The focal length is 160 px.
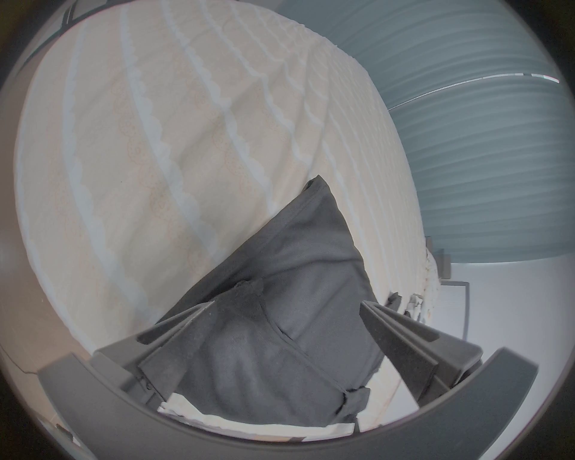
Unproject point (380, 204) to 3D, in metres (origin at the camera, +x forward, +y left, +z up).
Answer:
(0.372, -0.249, 0.068)

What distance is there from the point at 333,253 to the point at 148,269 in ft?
0.664

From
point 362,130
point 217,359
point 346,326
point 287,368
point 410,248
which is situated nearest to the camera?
point 217,359

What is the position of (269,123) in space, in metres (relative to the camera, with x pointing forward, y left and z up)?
(0.169, 0.021, 0.132)

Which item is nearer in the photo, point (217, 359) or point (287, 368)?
point (217, 359)

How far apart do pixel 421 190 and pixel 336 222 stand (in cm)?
156.1

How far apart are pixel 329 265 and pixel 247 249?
0.117 metres

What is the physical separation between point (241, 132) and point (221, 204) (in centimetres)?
8.4

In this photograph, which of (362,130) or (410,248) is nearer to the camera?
(362,130)

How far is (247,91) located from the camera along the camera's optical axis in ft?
0.491

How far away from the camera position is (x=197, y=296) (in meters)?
0.112

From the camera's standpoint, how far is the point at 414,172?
110.6 centimetres

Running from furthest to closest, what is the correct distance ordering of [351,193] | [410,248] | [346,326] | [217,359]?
[410,248], [351,193], [346,326], [217,359]

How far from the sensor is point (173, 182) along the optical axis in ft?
0.353

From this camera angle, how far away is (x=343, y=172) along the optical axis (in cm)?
26.3

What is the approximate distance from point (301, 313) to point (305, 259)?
0.066 meters

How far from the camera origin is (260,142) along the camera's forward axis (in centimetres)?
16.1

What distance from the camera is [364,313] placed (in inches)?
3.38

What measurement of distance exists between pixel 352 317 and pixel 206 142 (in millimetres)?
323

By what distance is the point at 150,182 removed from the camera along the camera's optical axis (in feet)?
0.313

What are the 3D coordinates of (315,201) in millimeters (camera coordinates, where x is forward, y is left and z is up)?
(189, -36, 35)

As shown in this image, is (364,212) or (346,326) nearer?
(346,326)

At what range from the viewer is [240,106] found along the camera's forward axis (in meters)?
0.145
